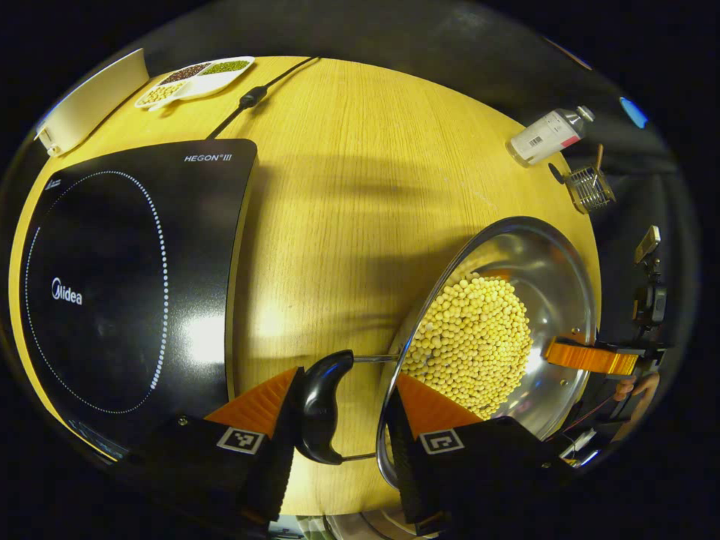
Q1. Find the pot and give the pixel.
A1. (501, 330)

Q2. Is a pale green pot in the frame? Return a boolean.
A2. false

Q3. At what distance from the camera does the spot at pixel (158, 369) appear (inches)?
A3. 3.4

